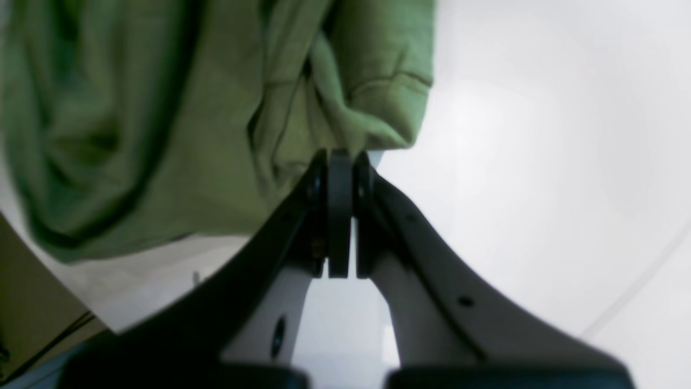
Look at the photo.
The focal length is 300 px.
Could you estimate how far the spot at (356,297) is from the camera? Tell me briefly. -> The depth is 7.0 inches.
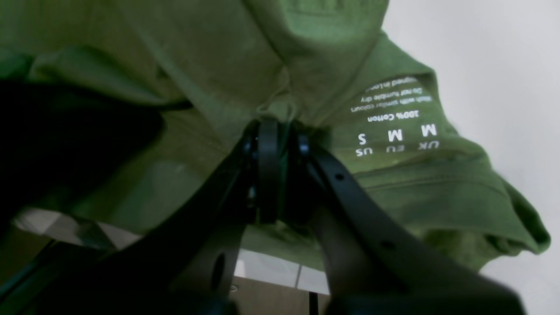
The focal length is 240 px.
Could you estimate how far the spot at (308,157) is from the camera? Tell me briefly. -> The depth is 3.6 inches.
